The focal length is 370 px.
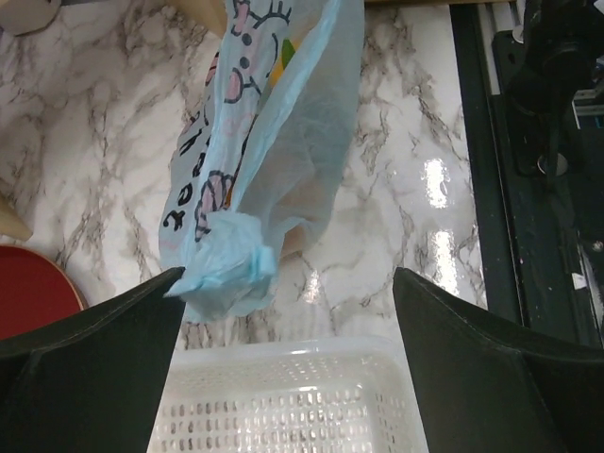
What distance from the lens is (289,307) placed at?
1.326ft

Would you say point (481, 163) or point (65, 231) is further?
point (65, 231)

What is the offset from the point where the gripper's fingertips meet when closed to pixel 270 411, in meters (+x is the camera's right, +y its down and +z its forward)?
(-0.028, 0.164, 0.222)

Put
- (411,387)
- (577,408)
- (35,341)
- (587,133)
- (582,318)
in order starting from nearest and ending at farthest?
1. (577,408)
2. (35,341)
3. (411,387)
4. (582,318)
5. (587,133)

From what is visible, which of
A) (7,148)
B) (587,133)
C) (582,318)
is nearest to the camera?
(582,318)

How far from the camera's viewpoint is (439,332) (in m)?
0.099

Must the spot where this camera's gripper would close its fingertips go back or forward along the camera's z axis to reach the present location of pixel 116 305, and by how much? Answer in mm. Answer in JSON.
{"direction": "back", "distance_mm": 47}

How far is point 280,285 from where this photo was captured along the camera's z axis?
413 mm

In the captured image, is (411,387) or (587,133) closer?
(411,387)

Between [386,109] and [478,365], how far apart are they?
1.414 feet

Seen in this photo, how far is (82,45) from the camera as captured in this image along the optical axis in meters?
0.572

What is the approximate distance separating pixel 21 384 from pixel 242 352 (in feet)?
0.796

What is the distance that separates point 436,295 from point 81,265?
0.470 m

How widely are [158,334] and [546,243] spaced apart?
1.330 ft

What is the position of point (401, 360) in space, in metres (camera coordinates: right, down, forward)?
(0.072, 0.096, 0.274)

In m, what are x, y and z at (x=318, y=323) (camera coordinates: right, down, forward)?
(0.015, 0.098, 0.395)

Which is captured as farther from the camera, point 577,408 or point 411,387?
point 411,387

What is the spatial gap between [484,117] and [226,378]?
413mm

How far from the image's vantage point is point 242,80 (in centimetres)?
22.4

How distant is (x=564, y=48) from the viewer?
31.3cm

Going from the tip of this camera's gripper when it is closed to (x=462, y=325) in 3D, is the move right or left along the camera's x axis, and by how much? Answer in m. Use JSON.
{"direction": "right", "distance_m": 0.044}

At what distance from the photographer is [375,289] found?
0.397m

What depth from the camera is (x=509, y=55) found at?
1.487 feet

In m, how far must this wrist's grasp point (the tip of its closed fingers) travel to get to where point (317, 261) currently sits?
0.268

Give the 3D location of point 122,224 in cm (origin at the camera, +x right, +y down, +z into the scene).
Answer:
(-23.1, -0.9, 46.5)

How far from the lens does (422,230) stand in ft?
1.344

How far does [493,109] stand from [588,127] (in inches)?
4.00
